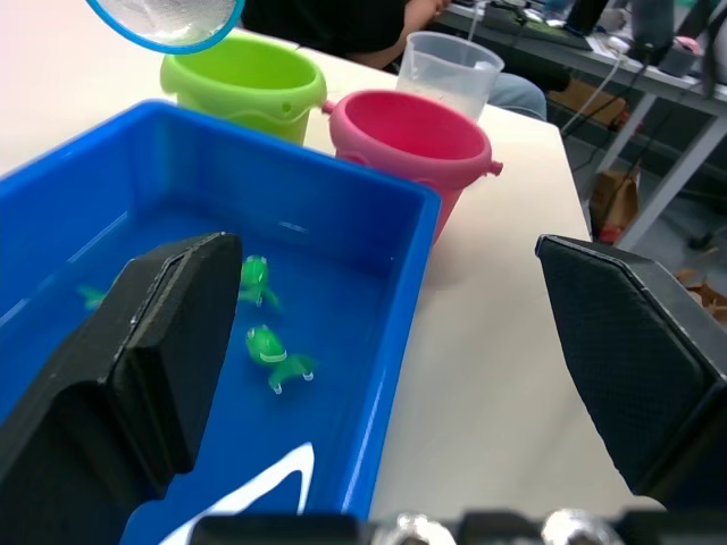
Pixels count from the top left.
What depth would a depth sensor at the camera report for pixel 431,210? Depth: 22.3cm.
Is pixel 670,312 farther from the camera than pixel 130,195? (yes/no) no
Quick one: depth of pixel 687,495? About 6.0cm.
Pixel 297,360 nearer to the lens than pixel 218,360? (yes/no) no
